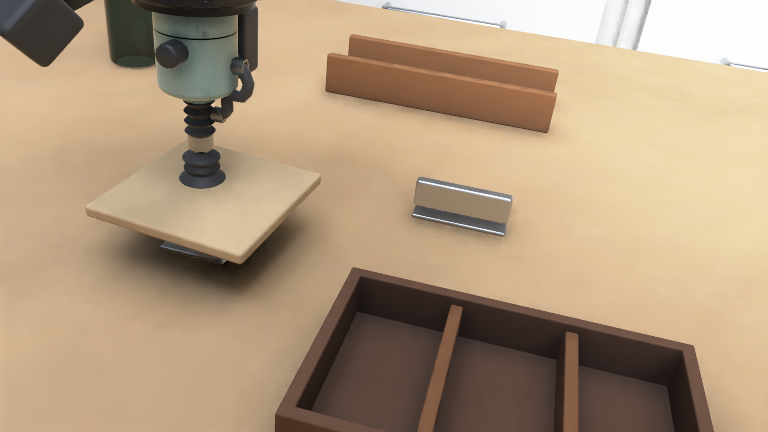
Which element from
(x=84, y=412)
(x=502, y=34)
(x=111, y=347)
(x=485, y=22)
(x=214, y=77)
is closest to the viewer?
(x=84, y=412)

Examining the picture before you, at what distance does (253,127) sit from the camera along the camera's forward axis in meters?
0.526

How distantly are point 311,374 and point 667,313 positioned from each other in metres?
0.212

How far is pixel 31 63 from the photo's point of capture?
1.954ft

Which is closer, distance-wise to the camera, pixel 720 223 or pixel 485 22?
pixel 720 223

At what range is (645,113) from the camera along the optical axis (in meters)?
0.648

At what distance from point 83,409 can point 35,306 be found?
0.249 ft

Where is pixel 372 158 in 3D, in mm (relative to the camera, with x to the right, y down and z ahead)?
(-8, -42, 500)

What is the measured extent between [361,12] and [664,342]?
26.36 inches

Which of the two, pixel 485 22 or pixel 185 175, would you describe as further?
pixel 485 22

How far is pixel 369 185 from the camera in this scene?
0.463m

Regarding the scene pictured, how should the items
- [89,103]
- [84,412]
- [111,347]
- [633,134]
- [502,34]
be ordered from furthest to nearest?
[502,34] → [633,134] → [89,103] → [111,347] → [84,412]

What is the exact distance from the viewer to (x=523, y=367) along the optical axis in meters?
0.311

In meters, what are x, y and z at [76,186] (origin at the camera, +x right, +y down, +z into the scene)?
(-0.192, -0.018, 0.422)

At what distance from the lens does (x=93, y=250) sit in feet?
1.199

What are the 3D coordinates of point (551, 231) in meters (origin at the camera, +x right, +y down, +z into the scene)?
(0.107, 0.010, 0.434)

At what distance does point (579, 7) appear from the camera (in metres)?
1.445

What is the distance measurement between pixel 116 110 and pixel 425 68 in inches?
11.06

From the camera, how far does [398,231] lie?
0.415m

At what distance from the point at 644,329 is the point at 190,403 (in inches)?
9.06

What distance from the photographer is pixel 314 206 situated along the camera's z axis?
0.431 m

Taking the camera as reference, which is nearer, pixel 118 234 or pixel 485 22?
pixel 118 234

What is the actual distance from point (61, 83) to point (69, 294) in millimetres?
297
